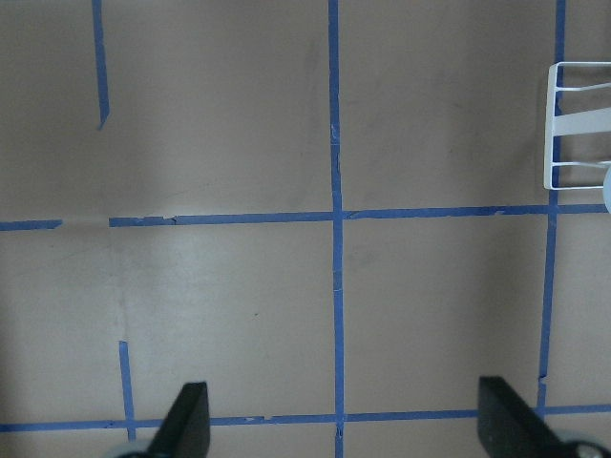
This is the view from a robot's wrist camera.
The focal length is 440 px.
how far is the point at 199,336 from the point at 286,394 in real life approx. 0.124 m
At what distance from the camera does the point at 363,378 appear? approx. 0.519 m
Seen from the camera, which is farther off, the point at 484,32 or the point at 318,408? the point at 318,408
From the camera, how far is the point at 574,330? approx. 0.514 m
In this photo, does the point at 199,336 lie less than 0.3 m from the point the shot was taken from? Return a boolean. false
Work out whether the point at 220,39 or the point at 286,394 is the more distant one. the point at 286,394
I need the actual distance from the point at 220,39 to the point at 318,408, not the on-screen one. approx. 0.426 m
